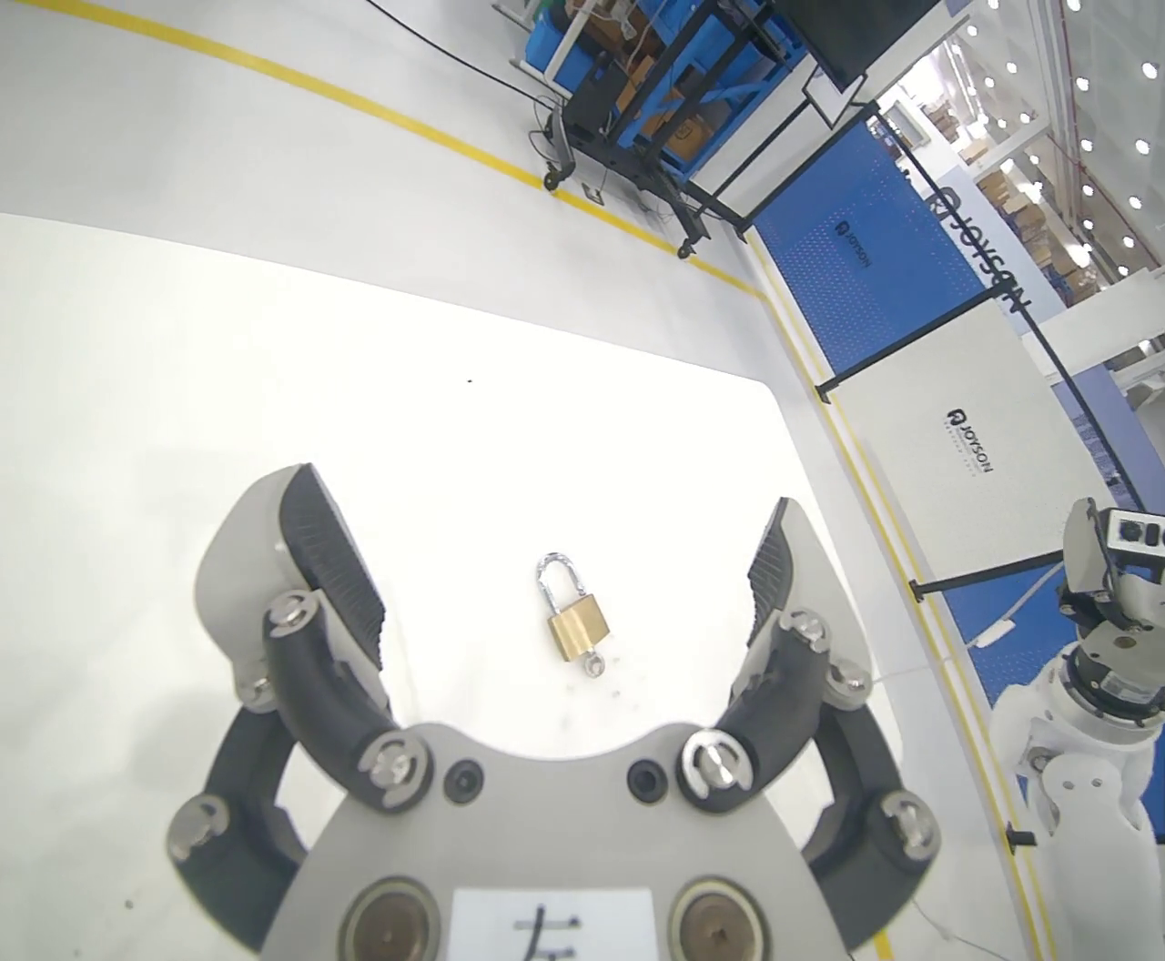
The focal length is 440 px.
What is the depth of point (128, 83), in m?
0.924
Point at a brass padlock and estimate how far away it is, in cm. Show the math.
Location: (576, 629)
Edge pixels: (547, 555), (599, 675)
Size in the image = sqrt((599 - 547)^2 + (675 - 555)^2) = 131 px
Real size: about 9.9 cm
Distance from the camera = focal length * real size / size in the image = 440 * 9.9 / 131 = 33.3 cm
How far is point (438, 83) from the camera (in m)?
1.724
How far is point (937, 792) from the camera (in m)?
1.964
